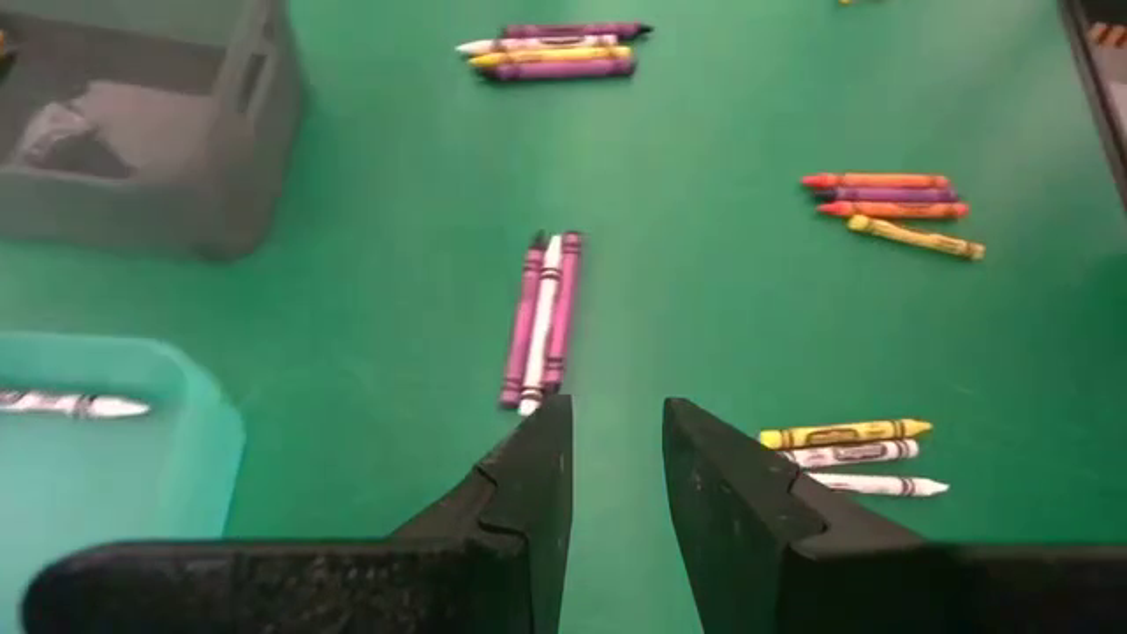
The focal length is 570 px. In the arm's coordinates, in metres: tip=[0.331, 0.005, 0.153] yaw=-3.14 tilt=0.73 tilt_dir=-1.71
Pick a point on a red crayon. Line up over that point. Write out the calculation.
Red crayon: at (534, 256)
Going straight down, the gripper lands at: (547, 491)
Gap right in the image ≈ -0.010 m
Gap up in the image ≈ 0.112 m
Image right, in the arm's axes = (cos(yaw), sin(yaw)) = (cos(-3.14), sin(-3.14)) = (-1.000, -0.002)
Image up, in the arm's axes = (-sin(yaw), cos(yaw)) = (0.002, -1.000)
Move = gap right × image right + gap up × image up = -0.010 × (-1.000, -0.002) + 0.112 × (0.002, -1.000) = (0.010, -0.112) m
New position = tip + move = (0.331, 0.005) + (0.010, -0.112) = (0.341, -0.107) m
Distance to move = √(0.010² + (-0.112)²) = 0.112 m
Lined up to begin with (within 0.02 m)? 0.112 ≥ 0.02, so no
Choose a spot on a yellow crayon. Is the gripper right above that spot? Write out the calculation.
Yellow crayon: at (902, 428)
Going straight down, the gripper lands at: (547, 491)
Gap right in the image ≈ 0.178 m
Gap up in the image ≈ 0.033 m
Image right, in the arm's axes = (cos(yaw), sin(yaw)) = (cos(-3.14), sin(-3.14)) = (-1.000, -0.002)
Image up, in the arm's axes = (-sin(yaw), cos(yaw)) = (0.002, -1.000)
Move = gap right × image right + gap up × image up = 0.178 × (-1.000, -0.002) + 0.033 × (0.002, -1.000) = (-0.178, -0.033) m
New position = tip + move = (0.331, 0.005) + (-0.178, -0.033) = (0.153, -0.028) m
Distance to move = √((-0.178)² + (-0.033)²) = 0.181 m
Lined up (within 0.02 m)? 0.181 ≥ 0.02, so no
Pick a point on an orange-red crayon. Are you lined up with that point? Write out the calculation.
Orange-red crayon: at (819, 182)
Going straight down, the gripper lands at: (547, 491)
Gap right in the image ≈ 0.152 m
Gap up in the image ≈ 0.171 m
Image right, in the arm's axes = (cos(yaw), sin(yaw)) = (cos(-3.14), sin(-3.14)) = (-1.000, -0.002)
Image up, in the arm's axes = (-sin(yaw), cos(yaw)) = (0.002, -1.000)
Move = gap right × image right + gap up × image up = 0.152 × (-1.000, -0.002) + 0.171 × (0.002, -1.000) = (-0.152, -0.171) m
New position = tip + move = (0.331, 0.005) + (-0.152, -0.171) = (0.179, -0.166) m
Distance to move = √((-0.152)² + (-0.171)²) = 0.229 m
Lined up (within 0.02 m)? 0.229 ≥ 0.02, so no
